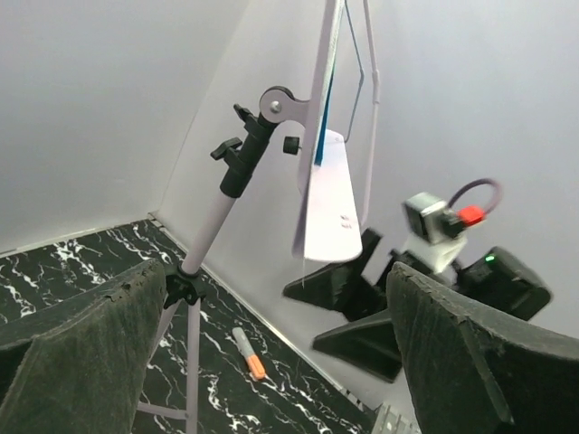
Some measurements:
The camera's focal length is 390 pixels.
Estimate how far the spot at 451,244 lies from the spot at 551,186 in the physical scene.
39.8cm
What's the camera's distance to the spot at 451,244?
37.0cm
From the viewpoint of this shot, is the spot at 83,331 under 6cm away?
no
